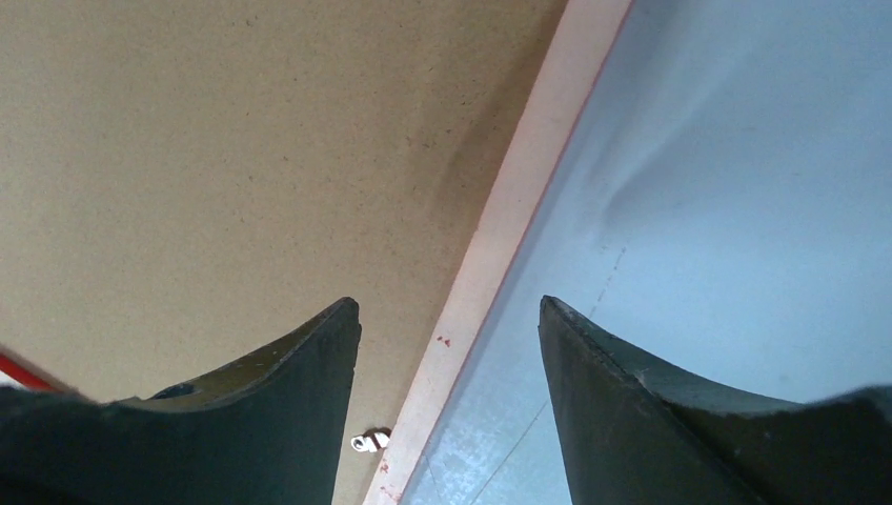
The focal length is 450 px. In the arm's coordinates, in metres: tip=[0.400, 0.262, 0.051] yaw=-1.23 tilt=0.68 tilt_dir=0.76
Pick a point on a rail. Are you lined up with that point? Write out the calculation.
Rail: pixel (526, 179)
Going straight down, the gripper lands at: (462, 290)
Gap right in the image ≈ 0.022 m
Gap up in the image ≈ 0.041 m
Image right, in the arm's axes = (cos(yaw), sin(yaw)) = (cos(-1.23), sin(-1.23)) = (0.334, -0.942)
Image up, in the arm's axes = (-sin(yaw), cos(yaw)) = (0.942, 0.334)
Move = gap right × image right + gap up × image up = 0.022 × (0.334, -0.942) + 0.041 × (0.942, 0.334) = (0.046, -0.007) m
Goal = tip + move = (0.400, 0.262) + (0.046, -0.007) = (0.446, 0.255) m
Length of the move = √(0.046² + (-0.007)²) = 0.047 m
Lined up (within 0.02 m)? 0.047 ≥ 0.02, so no
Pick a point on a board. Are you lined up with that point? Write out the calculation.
Board: pixel (210, 136)
Going straight down, the gripper lands at: (462, 290)
Gap right in the image ≈ -0.115 m
Gap up in the image ≈ 0.053 m
Image right, in the arm's axes = (cos(yaw), sin(yaw)) = (cos(-1.23), sin(-1.23)) = (0.334, -0.942)
Image up, in the arm's axes = (-sin(yaw), cos(yaw)) = (0.942, 0.334)
Move = gap right × image right + gap up × image up = -0.115 × (0.334, -0.942) + 0.053 × (0.942, 0.334) = (0.012, 0.126) m
Goal = tip + move = (0.400, 0.262) + (0.012, 0.126) = (0.412, 0.388) m
Length of the move = √(0.012² + 0.126²) = 0.127 m
Lined up (within 0.02 m)? 0.127 ≥ 0.02, so no
